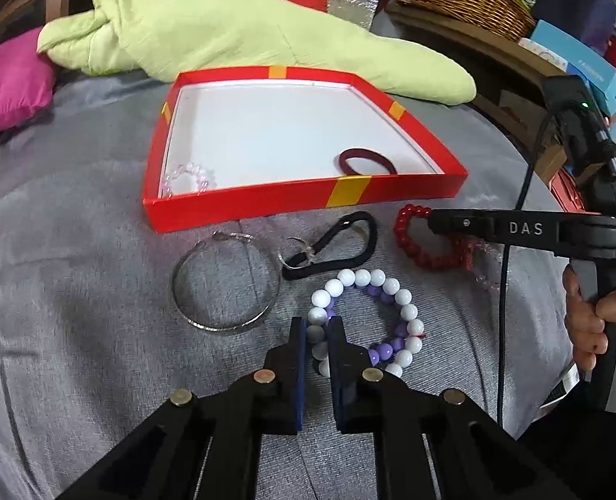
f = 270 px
<question>Estimate depth: the surface at column 385, row 184. I need it in m.</question>
<answer>0.188 metres.</answer>
<question>What is the Euclidean distance between the surface at column 434, row 197 and the surface at column 373, row 121 in m?</question>
<answer>0.137 metres.</answer>
<question>Next: depth of the surface at column 373, row 121 minus depth of the surface at column 434, row 197. I need it in m.</question>
<answer>0.073 metres.</answer>
<question>How far apart are the surface at column 483, row 389 and the surface at column 303, row 111 in real space, point to point in m?</question>
<answer>0.317 metres.</answer>
<question>I'm wondering how far the surface at column 173, row 109 is from the surface at column 123, row 323. I need it in m.</question>
<answer>0.236 metres.</answer>
